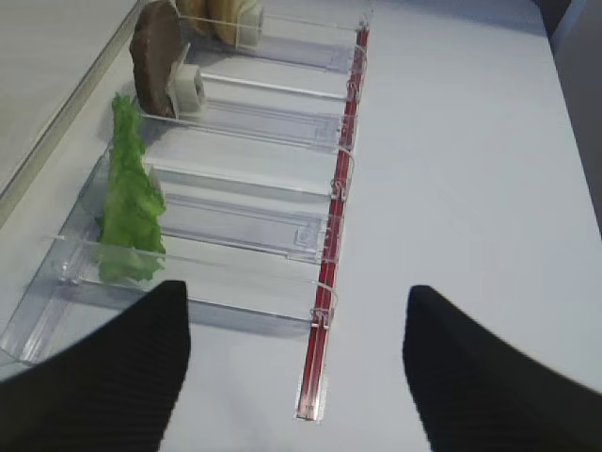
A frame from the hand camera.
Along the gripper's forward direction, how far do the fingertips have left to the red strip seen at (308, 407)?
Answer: Approximately 100mm.
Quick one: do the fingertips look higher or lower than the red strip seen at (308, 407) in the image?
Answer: Higher.
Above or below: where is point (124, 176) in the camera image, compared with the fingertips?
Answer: Above.
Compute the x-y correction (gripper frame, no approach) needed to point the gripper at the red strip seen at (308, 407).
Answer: 4mm to the right, then 133mm down.
